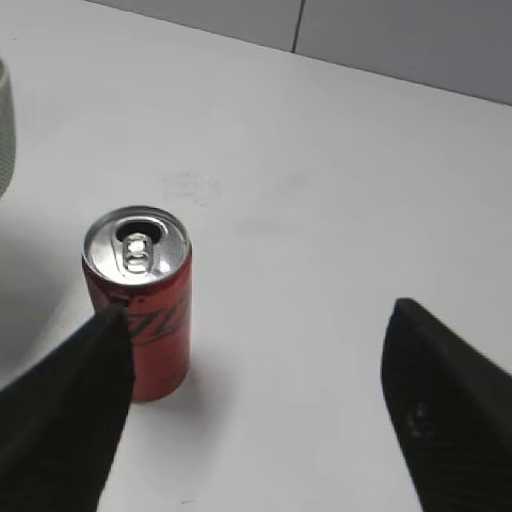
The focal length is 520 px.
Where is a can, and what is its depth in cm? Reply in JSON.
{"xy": [138, 248], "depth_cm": 25.6}
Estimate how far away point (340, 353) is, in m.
0.376
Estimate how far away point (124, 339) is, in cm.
11.1
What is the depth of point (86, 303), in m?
0.389
